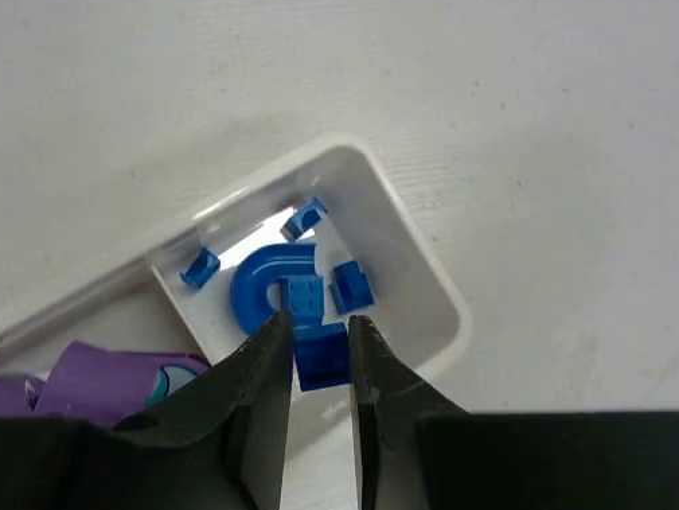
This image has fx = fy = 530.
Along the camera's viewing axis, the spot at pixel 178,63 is 9.8 inches out.
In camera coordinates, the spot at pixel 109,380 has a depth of 6.9 inches.
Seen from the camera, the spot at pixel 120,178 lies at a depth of 9.3 inches.
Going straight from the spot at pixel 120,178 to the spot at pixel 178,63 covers 2.4 inches.
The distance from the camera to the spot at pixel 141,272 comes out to 7.8 inches.
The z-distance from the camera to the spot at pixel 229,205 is 7.3 inches.
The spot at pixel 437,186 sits 10.7 inches from the camera.
